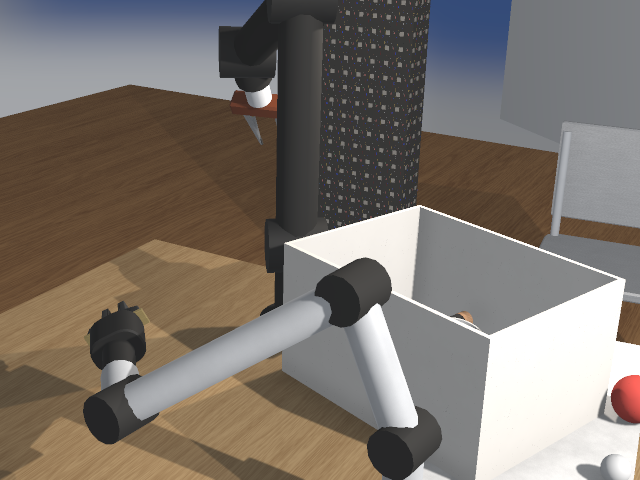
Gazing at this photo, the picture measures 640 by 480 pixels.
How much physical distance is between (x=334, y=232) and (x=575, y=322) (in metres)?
0.40

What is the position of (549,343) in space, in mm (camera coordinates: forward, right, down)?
(1239, 304, 137)

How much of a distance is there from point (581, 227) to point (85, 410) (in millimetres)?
3828

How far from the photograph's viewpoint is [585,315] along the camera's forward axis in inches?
50.43

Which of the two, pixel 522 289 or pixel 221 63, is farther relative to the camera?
pixel 221 63

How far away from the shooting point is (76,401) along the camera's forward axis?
1.40 meters

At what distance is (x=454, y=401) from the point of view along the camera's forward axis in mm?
1213

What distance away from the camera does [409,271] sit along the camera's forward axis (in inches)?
64.11

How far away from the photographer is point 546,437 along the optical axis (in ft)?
4.30

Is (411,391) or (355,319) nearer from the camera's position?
(355,319)

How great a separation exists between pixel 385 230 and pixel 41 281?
257.1 centimetres

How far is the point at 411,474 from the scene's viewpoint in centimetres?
107.1

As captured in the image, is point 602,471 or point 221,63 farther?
point 221,63

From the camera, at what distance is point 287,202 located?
1.51 metres

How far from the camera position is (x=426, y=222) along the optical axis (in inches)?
62.70

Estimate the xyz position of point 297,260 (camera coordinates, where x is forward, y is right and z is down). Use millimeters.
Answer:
(1404, -34, 31)

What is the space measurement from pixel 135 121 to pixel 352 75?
2.88 m
